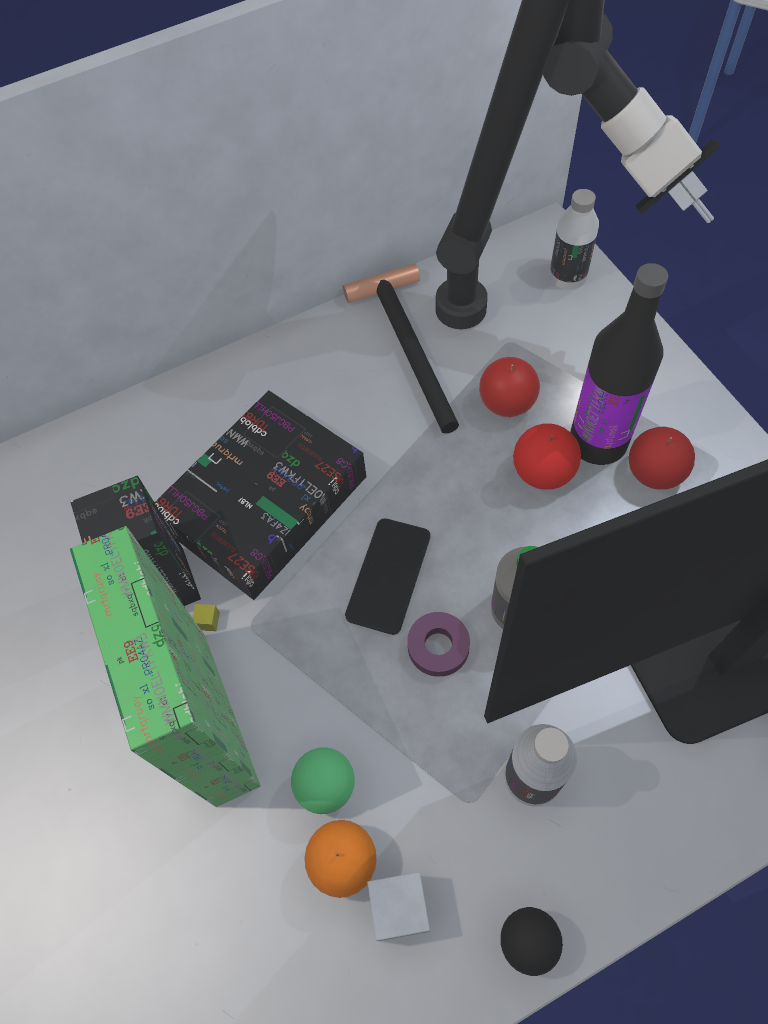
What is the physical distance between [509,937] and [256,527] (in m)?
0.51

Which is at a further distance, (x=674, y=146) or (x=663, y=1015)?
(x=663, y=1015)

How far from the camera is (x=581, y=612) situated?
1.982ft

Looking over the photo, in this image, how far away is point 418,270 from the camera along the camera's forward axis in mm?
1209

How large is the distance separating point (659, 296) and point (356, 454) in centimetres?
39.2

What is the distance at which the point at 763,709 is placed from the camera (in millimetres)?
911

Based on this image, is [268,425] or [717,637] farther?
[268,425]

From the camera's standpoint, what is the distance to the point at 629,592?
0.61m

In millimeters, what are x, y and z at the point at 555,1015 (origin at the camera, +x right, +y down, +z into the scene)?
(295, 865, 1438)

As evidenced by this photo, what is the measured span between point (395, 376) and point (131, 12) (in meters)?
2.43

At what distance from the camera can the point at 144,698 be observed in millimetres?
663

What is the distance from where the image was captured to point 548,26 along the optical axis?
78.6 centimetres

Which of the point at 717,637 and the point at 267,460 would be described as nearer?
the point at 717,637

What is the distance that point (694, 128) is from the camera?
7.631 ft

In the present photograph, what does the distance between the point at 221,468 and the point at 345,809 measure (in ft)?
1.40

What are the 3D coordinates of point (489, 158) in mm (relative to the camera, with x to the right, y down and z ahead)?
(118, -394, 933)

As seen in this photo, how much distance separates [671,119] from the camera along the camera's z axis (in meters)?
0.85
